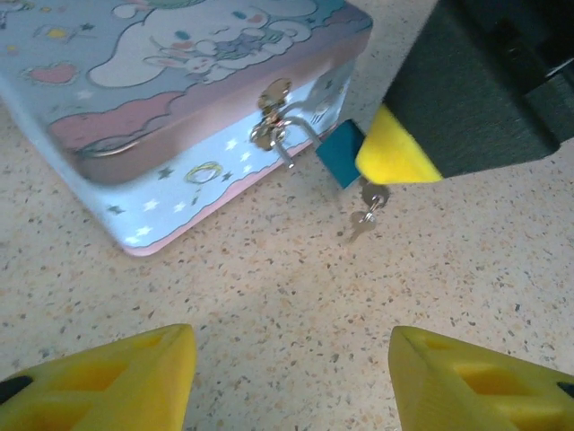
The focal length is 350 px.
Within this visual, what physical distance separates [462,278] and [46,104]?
221 millimetres

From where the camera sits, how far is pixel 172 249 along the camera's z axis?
0.185 m

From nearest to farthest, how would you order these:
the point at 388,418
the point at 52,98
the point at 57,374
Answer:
1. the point at 57,374
2. the point at 52,98
3. the point at 388,418

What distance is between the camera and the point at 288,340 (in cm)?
17.0

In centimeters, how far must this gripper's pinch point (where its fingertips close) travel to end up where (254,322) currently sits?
8.2

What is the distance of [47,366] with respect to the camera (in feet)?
0.225

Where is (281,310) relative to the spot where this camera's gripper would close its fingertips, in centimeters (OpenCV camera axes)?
(-0.4, 1.4, 8.4)

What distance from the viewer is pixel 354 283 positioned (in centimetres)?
19.2

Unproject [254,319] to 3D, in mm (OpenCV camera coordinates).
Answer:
(-16, 51, 173)

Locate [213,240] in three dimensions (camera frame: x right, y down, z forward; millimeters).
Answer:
(-40, 14, 192)

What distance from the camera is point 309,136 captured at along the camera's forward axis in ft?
0.597

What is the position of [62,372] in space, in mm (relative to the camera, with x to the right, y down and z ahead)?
(-43, 30, 67)

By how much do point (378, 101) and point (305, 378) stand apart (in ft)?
0.719

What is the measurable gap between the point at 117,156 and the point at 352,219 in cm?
14.0

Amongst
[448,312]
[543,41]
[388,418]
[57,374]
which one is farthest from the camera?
[448,312]

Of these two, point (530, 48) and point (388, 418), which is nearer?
point (530, 48)

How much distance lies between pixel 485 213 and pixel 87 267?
0.806 feet

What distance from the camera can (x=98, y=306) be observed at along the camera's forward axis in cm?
16.3

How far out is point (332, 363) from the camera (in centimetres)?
16.7

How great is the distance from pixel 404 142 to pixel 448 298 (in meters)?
0.113

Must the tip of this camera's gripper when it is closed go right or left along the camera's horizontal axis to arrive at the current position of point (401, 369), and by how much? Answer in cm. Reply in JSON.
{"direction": "right", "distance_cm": 2.7}

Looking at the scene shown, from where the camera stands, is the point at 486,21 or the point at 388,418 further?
the point at 388,418

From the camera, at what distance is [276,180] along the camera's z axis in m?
0.222

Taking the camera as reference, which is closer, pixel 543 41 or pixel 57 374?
pixel 57 374

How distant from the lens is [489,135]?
11.2 centimetres

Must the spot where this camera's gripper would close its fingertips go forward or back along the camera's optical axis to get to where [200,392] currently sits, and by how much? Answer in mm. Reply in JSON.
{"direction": "forward", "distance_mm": 58}

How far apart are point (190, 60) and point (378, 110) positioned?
83mm
